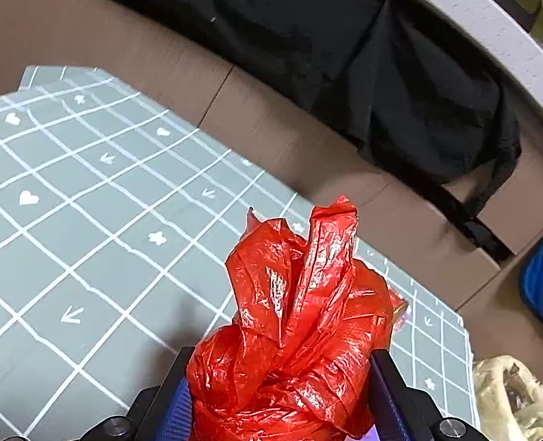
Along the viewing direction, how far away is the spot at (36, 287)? 7.2 inches
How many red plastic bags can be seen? One
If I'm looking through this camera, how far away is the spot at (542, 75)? 12.1 inches
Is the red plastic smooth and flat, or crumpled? Crumpled
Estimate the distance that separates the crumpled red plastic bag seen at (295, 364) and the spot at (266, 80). 14.8 inches
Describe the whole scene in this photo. A gripper reaches in from the bottom edge, with a crumpled, shiny red plastic bag between its two fingers. Beneath is a grey-green surface with a white grid and small white hearts and other shapes, next to a brown surface. Black fabric hangs down at the top, and a bit of something blue and a pale crinkled item show at the right edge.
